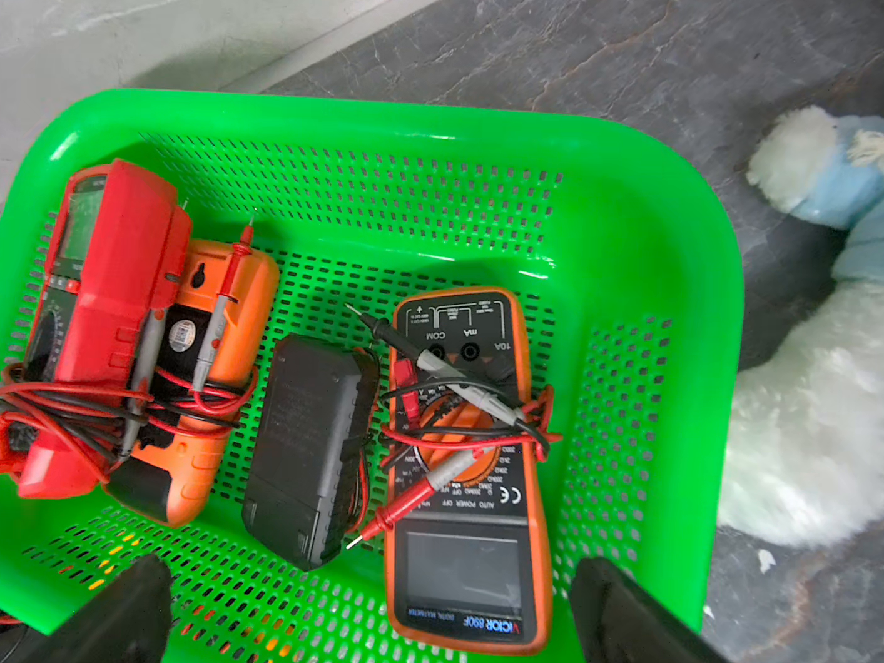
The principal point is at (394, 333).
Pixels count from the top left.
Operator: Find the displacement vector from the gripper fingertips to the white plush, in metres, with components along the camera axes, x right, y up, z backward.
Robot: (0.191, 0.032, -0.079)
